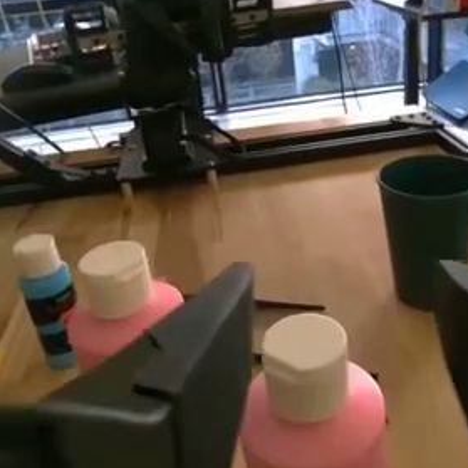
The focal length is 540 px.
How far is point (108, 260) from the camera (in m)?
0.221
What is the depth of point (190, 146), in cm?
71.4
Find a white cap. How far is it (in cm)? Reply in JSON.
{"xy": [304, 341], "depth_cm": 16.6}
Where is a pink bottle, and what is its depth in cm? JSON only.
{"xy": [130, 299], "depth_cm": 22.0}
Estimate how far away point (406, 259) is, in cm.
41.4
